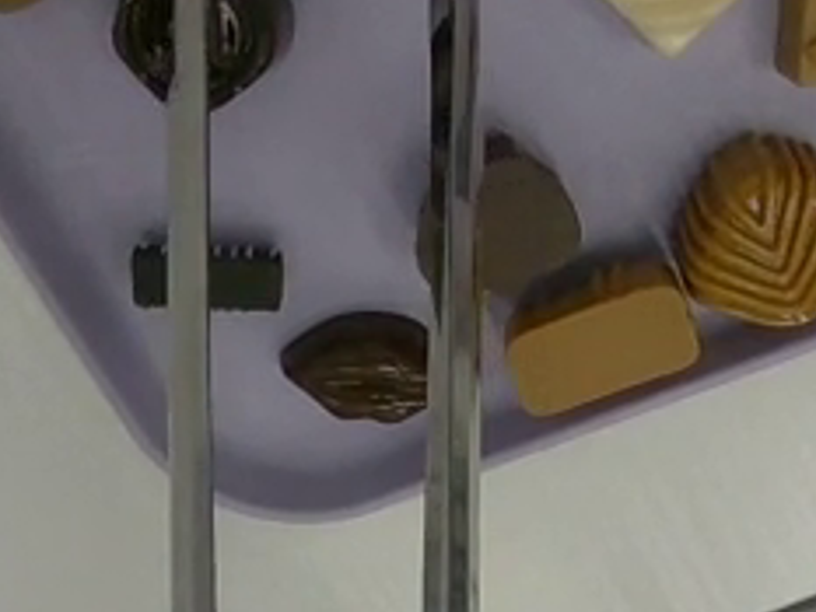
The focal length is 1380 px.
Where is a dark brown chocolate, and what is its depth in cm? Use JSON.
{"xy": [362, 365], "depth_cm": 24.8}
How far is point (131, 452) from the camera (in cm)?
27.5
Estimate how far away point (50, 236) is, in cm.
24.3
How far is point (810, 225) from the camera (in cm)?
22.1
